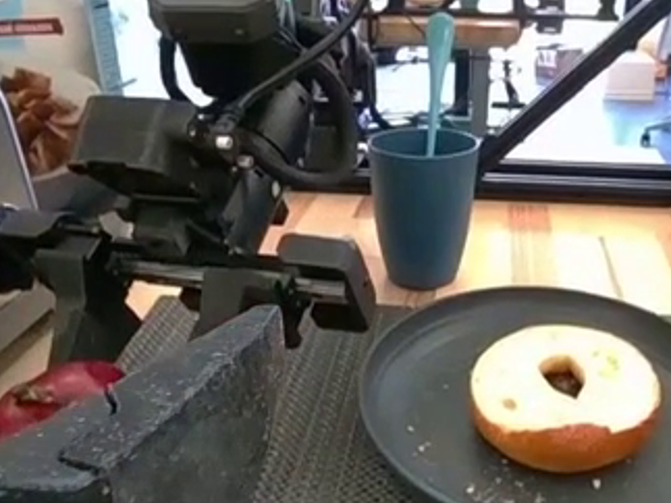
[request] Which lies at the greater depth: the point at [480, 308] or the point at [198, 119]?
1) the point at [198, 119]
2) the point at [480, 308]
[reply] 2)
